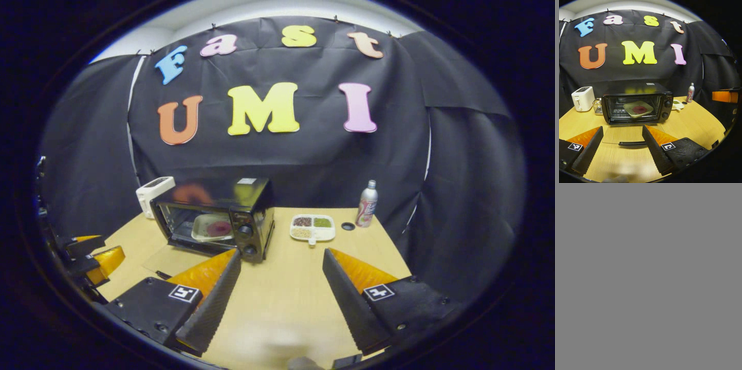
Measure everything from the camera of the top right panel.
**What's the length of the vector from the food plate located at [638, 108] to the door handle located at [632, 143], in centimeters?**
roughly 21.5 centimeters

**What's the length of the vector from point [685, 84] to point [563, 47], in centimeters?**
roughly 146.1 centimeters

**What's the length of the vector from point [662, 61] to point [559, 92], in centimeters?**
roughly 110.2 centimeters

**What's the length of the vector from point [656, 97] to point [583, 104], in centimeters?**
roughly 45.1 centimeters

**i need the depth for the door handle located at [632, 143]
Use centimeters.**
It's about 23.7 centimeters away.

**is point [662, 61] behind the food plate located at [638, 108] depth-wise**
yes

